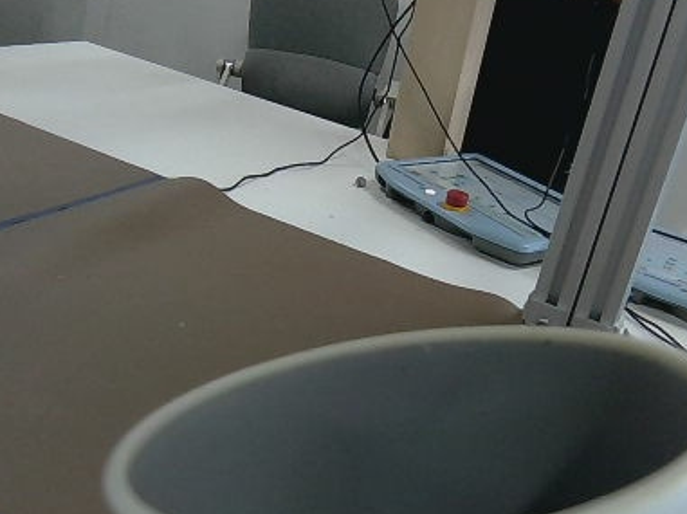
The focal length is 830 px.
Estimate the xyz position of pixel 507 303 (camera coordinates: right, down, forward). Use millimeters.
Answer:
(127, 36, 641)

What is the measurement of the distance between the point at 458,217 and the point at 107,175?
449 millimetres

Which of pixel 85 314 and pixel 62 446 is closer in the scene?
pixel 62 446

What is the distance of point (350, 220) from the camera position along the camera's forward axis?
1050 millimetres

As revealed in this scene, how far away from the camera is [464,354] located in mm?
144

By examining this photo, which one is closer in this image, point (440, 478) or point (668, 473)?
point (668, 473)

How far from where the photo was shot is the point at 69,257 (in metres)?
0.610

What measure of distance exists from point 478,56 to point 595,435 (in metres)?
1.199

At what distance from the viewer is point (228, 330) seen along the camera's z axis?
1.814 feet

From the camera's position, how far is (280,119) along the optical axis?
141.9 cm

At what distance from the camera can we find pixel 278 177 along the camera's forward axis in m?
1.153

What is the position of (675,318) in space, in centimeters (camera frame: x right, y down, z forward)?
(37.4, 6.9, 93.1)

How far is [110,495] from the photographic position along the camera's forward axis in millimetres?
108

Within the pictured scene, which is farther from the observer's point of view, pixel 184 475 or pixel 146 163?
pixel 146 163

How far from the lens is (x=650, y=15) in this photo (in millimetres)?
511

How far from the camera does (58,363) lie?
0.486 metres

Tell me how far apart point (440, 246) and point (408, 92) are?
1.154 feet

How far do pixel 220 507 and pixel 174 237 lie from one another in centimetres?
55.3

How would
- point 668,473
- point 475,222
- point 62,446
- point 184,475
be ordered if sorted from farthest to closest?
point 475,222, point 62,446, point 184,475, point 668,473

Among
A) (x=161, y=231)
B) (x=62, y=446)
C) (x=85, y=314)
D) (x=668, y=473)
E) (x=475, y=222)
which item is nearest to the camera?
(x=668, y=473)

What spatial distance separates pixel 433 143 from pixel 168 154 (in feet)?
1.309

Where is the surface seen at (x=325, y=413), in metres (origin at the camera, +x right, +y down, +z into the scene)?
(-0.003, 0.027, 0.145)

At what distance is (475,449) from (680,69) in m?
0.435
